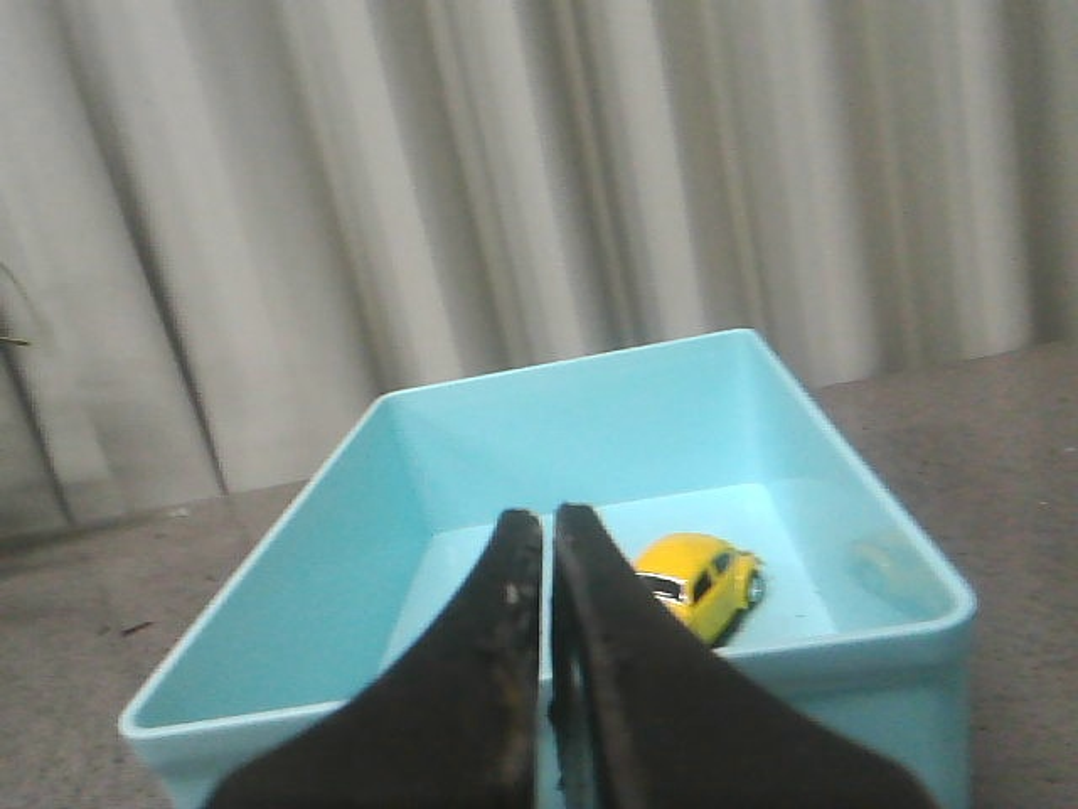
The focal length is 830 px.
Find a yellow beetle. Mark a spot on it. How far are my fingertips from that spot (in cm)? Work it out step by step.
Where the fingertips would meet: at (537, 607), depth ≈ 11.6 cm
Yellow beetle: at (704, 580), depth ≈ 37.3 cm
Ahead = object depth − fingertip depth = 37.3 − 11.6 = 25.7 cm
Right of the fingertips ≈ 7.4 cm
Down from the fingertips ≈ 6.1 cm
Total distance = √(ahead² + right² + down²) = √(25.7² + 7.4² + 6.1²) = 27.4 cm
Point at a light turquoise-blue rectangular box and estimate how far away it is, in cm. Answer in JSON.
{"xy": [691, 433], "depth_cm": 51.1}
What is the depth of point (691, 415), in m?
0.51
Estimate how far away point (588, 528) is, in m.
0.10
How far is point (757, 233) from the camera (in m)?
0.68
